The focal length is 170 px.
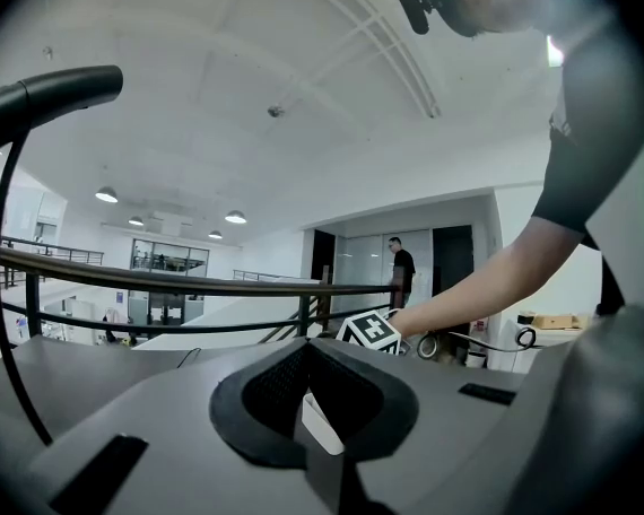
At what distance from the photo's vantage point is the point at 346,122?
2.40 metres

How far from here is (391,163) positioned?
243.8 centimetres

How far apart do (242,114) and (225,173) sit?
6.305 ft

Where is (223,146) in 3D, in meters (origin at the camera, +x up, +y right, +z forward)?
(2.398, -2.087, 2.918)

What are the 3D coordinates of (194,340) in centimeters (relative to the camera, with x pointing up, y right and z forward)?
(-97.1, -144.6, 155.8)

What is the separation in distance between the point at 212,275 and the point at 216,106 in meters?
6.00

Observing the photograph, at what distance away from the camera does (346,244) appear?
5552mm

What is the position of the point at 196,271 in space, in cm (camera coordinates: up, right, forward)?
(-59.0, -504.7, 584.8)

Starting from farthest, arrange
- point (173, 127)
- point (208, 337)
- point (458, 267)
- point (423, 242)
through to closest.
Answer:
point (423, 242), point (458, 267), point (173, 127), point (208, 337)

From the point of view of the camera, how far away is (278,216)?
458.8 centimetres

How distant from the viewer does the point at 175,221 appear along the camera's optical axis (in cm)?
462.8

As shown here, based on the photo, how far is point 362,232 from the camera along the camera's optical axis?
5096 millimetres

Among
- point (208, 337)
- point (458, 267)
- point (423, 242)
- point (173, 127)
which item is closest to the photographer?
point (208, 337)

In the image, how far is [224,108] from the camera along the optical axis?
2061 millimetres

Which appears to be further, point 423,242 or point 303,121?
point 423,242

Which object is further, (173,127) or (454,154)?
(173,127)

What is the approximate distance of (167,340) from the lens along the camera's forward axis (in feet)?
4.32

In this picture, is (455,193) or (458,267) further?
(458,267)

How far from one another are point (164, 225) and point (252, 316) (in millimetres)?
5115

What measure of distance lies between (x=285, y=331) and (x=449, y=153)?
12.059 feet

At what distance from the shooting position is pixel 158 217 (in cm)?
416.3

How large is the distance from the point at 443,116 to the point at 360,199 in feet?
6.21

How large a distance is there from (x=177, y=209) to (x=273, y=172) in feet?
12.74
